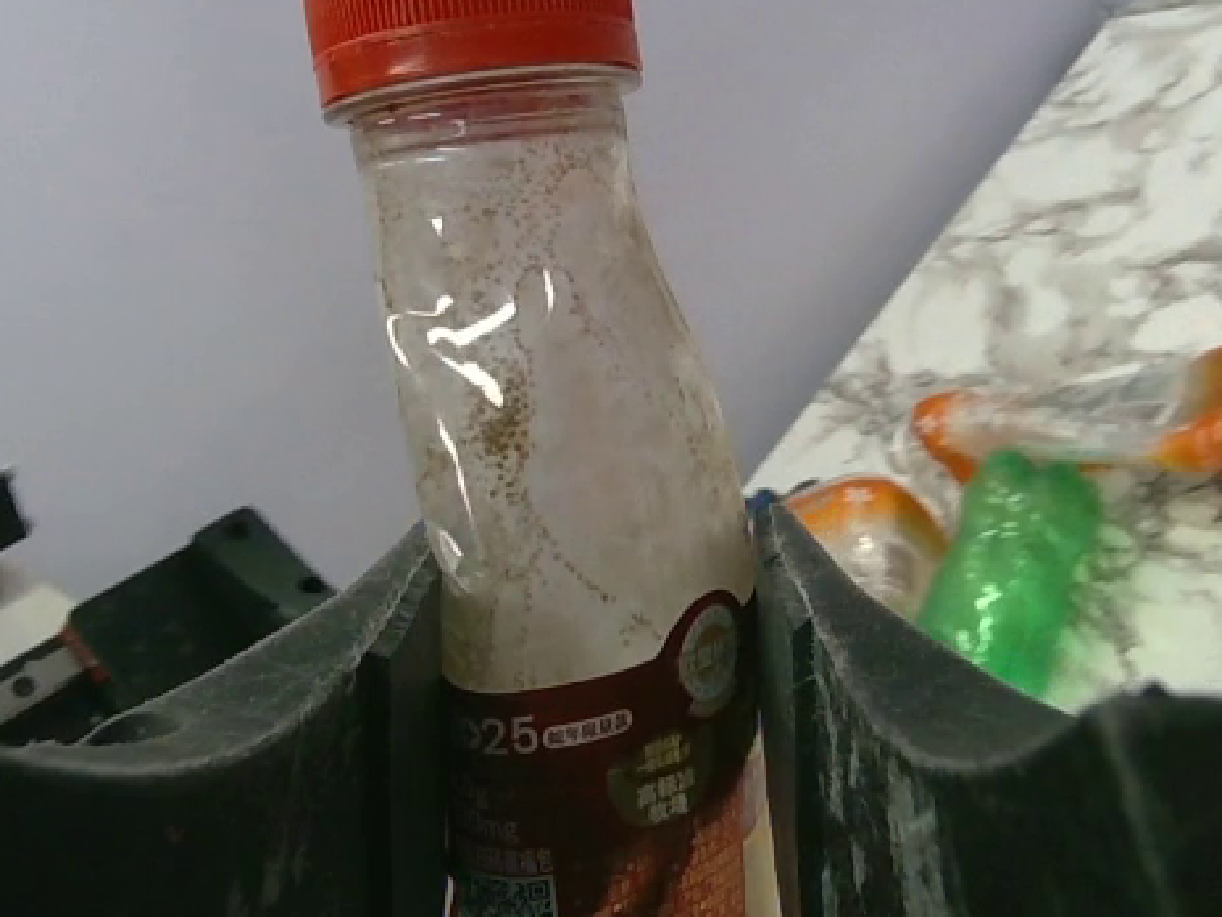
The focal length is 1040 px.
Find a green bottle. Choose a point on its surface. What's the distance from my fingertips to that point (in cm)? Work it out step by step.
Where the fingertips would meet: pixel (626, 530), depth ≈ 14.9 cm
Green bottle: pixel (1002, 596), depth ≈ 45.4 cm
Forward = object depth - fingertip depth = 45.4 - 14.9 = 30.5 cm
Right of the fingertips ≈ 15.4 cm
Down from the fingertips ≈ 6.9 cm
Straight-line distance = sqrt(forward^2 + right^2 + down^2) = sqrt(30.5^2 + 15.4^2 + 6.9^2) = 34.9 cm
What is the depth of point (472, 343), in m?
0.115
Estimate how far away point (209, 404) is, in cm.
68.3
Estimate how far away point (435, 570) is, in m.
0.121
